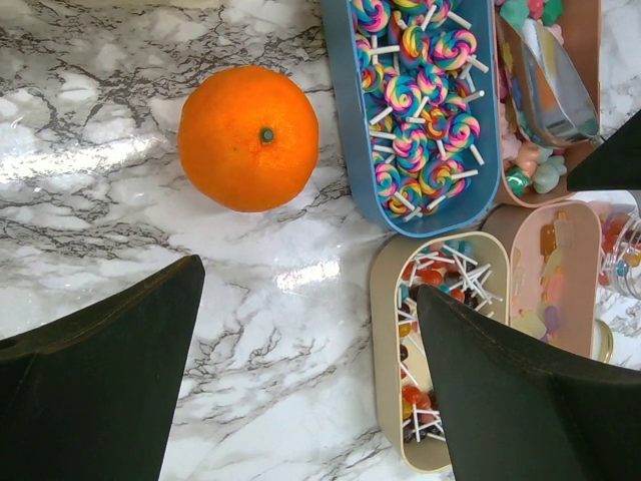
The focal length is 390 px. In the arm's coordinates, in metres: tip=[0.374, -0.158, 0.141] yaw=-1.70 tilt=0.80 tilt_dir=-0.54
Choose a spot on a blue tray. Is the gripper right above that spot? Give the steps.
Blue tray: pixel (340, 111)
Spot straight below the gripper: (244, 248)
Offset right in the picture ≈ 0.063 m
Offset up in the picture ≈ 0.089 m
Picture right, in the arm's axes = (cos(yaw), sin(yaw)) = (cos(-1.70), sin(-1.70)) = (-0.129, -0.992)
Picture up, in the arm's axes = (-sin(yaw), cos(yaw)) = (0.992, -0.129)
Move = offset right * picture right + offset up * picture up = 0.063 * (-0.129, -0.992) + 0.089 * (0.992, -0.129) = (0.080, -0.074) m
Goal = tip + move = (0.374, -0.158) + (0.080, -0.074) = (0.454, -0.232) m
Distance to move = sqrt(0.080^2 + (-0.074)^2) = 0.109 m
Lined up (within 0.02 m)? 0.109 >= 0.02, so no
